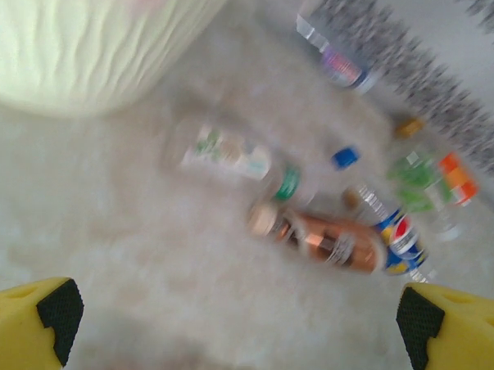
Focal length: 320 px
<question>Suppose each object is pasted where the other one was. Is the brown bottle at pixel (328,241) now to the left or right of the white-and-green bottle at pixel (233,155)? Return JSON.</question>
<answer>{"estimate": "left"}</answer>
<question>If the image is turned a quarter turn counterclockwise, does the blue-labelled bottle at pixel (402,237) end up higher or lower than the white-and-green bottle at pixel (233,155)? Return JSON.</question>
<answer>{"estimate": "higher"}</answer>
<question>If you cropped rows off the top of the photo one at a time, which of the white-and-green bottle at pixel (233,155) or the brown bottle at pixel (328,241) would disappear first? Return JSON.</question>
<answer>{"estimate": "the white-and-green bottle"}</answer>
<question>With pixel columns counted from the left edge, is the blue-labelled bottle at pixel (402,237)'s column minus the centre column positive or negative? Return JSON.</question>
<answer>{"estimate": "positive"}</answer>
